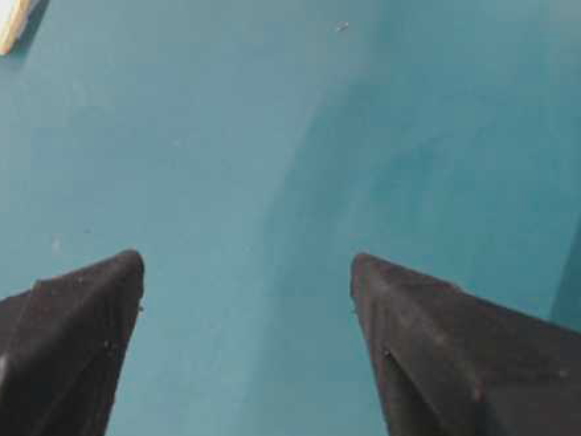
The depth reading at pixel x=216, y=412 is 211 millimetres.
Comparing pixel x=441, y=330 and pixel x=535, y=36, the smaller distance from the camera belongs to pixel x=441, y=330.
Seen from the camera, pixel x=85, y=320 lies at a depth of 114 millimetres.
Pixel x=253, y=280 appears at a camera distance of 217 millimetres.
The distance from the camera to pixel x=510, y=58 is 236 millimetres.
